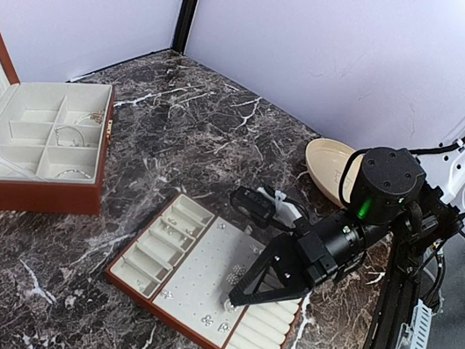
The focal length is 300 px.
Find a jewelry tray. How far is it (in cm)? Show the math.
Location: (179, 270)
Edge pixels: (138, 234), (288, 333)
Span in pixels = √((288 - 138)² + (333 - 234)²) = 180 px
Physical span ≈ 21.1 cm
Distance from the camera = focal length · physical span / span in pixels = 300 · 21.1 / 180 = 35.2 cm
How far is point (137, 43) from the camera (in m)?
0.682
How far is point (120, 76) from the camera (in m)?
0.604
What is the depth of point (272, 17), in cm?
62.4
